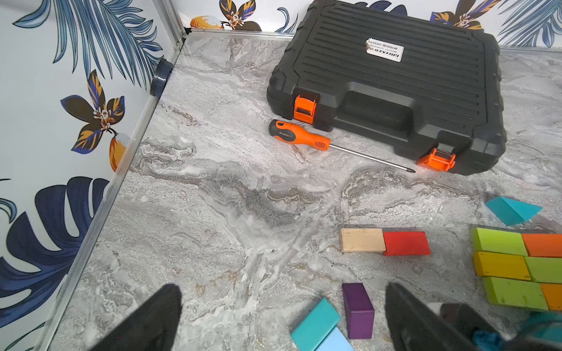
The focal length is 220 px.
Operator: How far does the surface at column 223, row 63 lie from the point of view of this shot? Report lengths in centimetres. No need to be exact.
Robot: 50 centimetres
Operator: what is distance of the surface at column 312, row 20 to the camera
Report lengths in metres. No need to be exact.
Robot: 0.43 metres
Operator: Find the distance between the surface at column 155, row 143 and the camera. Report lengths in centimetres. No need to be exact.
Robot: 41 centimetres
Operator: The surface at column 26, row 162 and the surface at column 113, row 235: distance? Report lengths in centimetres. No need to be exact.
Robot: 13 centimetres
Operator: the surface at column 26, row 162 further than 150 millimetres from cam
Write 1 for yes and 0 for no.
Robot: 1
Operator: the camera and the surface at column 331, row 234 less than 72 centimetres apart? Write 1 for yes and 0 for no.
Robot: 1
